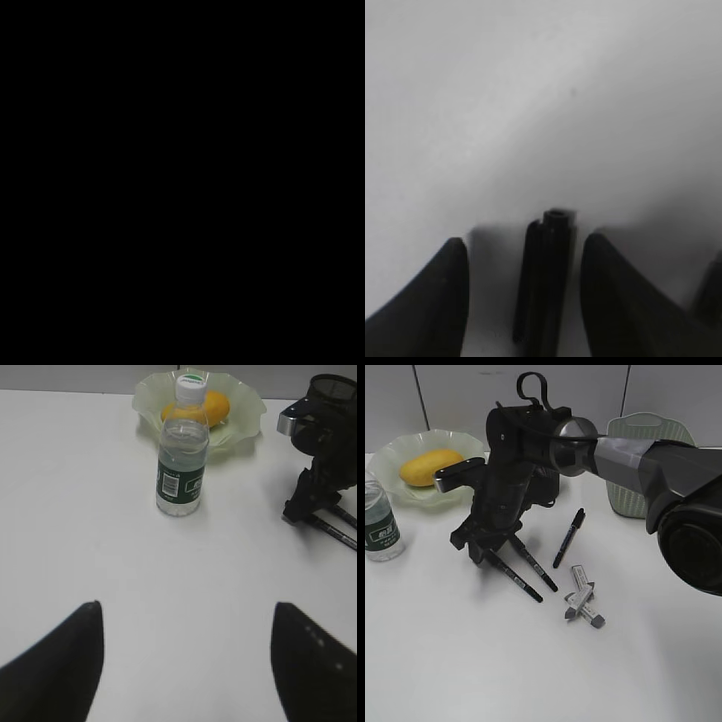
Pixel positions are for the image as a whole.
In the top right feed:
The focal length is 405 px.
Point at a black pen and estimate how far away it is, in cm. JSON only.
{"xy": [543, 280], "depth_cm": 11.9}
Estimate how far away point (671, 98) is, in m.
0.11
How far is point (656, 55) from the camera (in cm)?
11.2
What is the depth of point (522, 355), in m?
0.13
